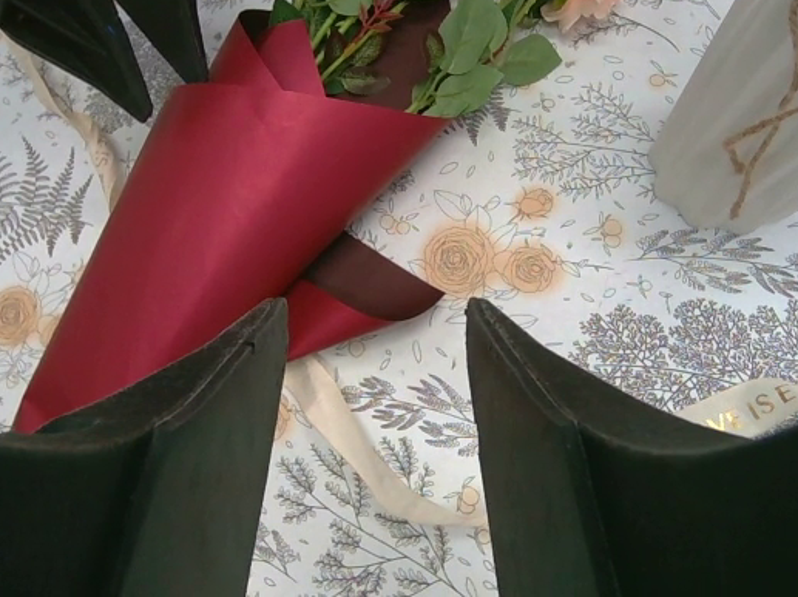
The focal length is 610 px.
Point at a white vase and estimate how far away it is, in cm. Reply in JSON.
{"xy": [741, 79], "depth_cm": 22.4}
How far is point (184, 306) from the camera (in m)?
0.317
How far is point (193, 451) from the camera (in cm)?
7.7
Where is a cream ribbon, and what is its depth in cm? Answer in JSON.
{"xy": [744, 411], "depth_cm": 30.3}
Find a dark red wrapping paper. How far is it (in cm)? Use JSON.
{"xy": [258, 165], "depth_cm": 31.3}
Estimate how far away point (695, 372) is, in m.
0.314
